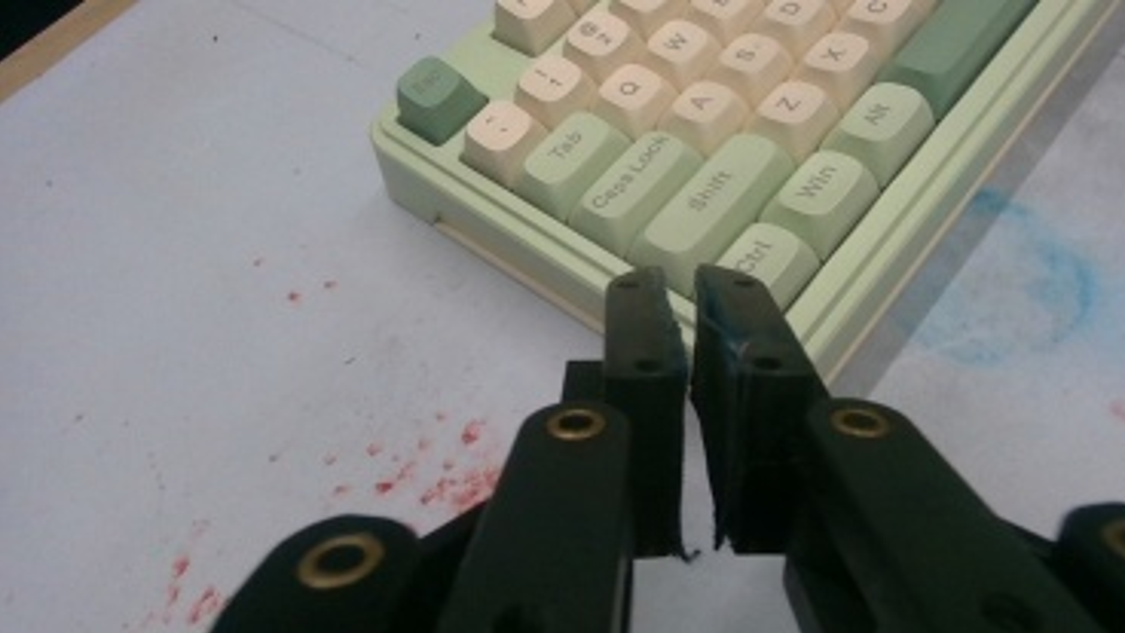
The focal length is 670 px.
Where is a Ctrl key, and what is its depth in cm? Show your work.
Position in the image: (441, 99)
Opposite edges: (408, 126), (460, 74)
Apparent size = √((460 - 408)² + (126 - 74)²) = 74 px
Actual size ≈ 1.9 cm
Depth = focal length × actual size / apparent size = 670 × 1.9 / 74 = 17.2 cm
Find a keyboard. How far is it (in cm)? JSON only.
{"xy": [768, 139], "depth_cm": 14.9}
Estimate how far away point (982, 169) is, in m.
0.159
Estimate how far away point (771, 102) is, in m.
0.155
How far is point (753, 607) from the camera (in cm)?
13.2
